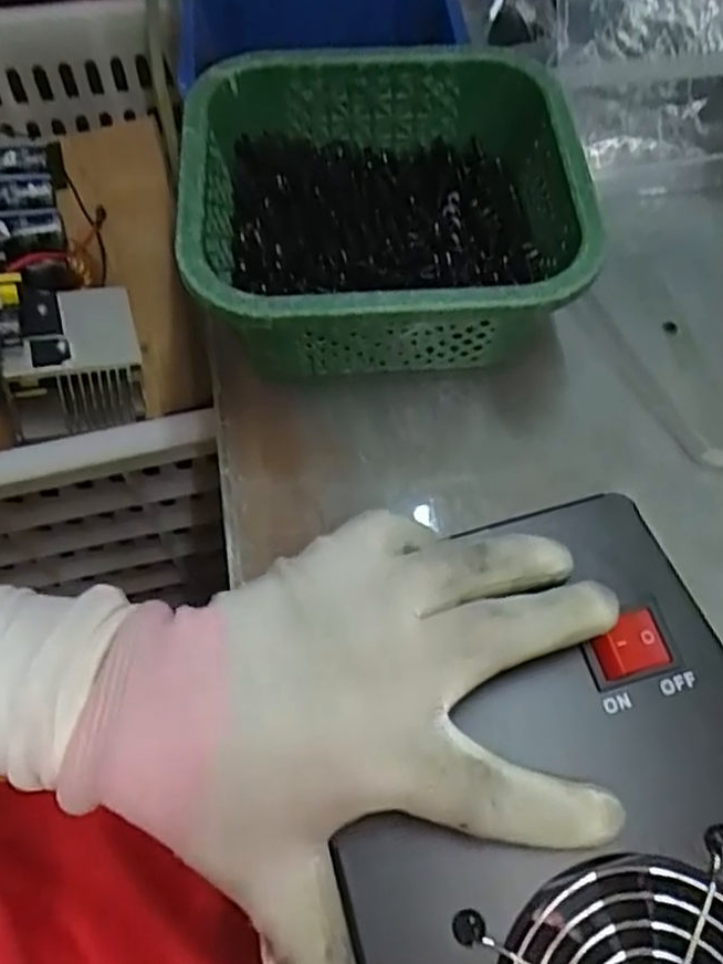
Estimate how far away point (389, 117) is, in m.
0.316
